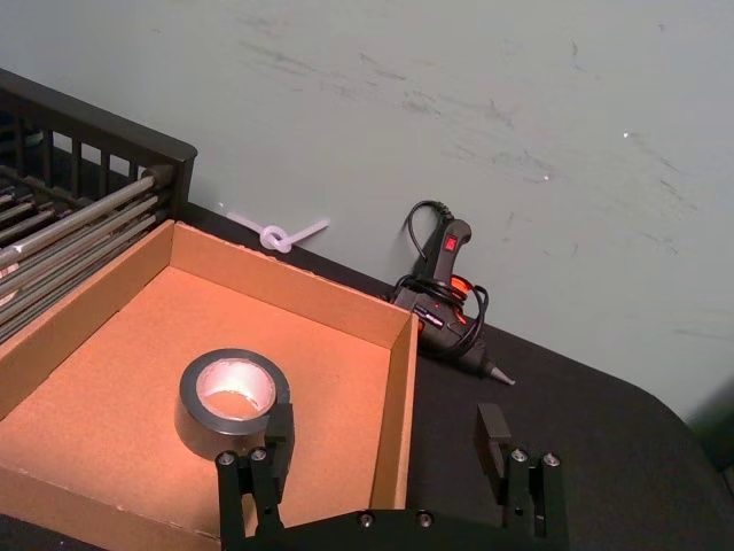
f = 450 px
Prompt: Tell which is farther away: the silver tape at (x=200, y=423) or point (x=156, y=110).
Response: point (x=156, y=110)

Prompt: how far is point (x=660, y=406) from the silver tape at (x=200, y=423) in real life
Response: approx. 418 millimeters

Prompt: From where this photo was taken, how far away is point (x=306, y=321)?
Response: approx. 354 millimeters

